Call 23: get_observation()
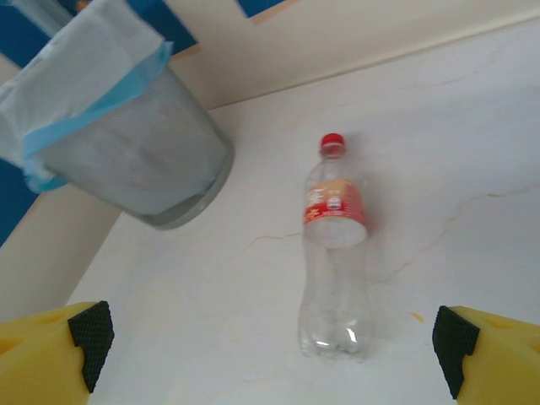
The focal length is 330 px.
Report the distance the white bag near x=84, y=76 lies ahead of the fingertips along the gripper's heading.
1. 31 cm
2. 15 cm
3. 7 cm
1. 31 cm
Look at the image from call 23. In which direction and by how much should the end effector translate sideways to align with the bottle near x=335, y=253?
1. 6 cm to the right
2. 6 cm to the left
1. 6 cm to the right
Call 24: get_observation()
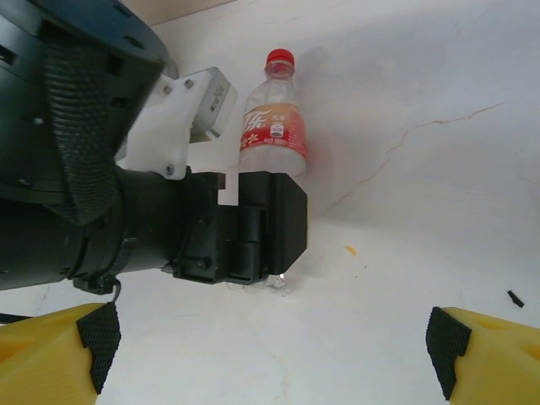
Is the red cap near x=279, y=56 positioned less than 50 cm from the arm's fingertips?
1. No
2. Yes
2. Yes
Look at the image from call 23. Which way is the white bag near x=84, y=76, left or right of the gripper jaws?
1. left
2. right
1. left
